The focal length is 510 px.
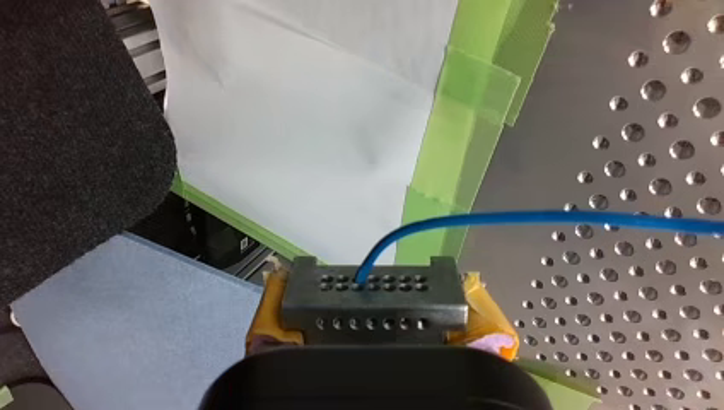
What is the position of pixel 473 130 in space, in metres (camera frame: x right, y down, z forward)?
(0.056, -0.046, 0.265)

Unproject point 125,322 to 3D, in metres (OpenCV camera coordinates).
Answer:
(-0.254, 0.109, 0.550)

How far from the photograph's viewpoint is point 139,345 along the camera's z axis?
0.568m

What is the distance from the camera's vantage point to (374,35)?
271mm

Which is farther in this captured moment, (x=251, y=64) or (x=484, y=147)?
(x=251, y=64)

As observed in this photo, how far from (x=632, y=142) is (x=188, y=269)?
1.197 feet

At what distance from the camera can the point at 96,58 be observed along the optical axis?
41.7 cm

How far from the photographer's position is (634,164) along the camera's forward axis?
0.228 m

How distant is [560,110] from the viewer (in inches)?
9.15

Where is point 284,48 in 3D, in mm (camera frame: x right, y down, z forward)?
(-50, -107, 324)

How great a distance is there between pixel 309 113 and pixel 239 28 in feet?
0.246

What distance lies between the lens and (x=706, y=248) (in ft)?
0.758

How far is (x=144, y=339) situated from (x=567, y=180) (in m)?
0.475

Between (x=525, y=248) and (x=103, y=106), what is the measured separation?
13.93 inches

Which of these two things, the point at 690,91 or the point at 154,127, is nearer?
the point at 690,91

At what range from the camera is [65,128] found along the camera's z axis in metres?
0.410

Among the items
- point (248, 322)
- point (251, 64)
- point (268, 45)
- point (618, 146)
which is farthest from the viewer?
point (248, 322)

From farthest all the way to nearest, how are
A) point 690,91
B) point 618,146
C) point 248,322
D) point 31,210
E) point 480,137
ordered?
point 248,322
point 31,210
point 480,137
point 618,146
point 690,91

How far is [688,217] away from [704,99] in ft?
0.182

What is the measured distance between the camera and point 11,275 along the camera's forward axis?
39.9 cm

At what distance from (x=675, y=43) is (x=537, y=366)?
0.732 feet

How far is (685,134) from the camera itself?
0.208 m

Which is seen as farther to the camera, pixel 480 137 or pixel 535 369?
pixel 535 369
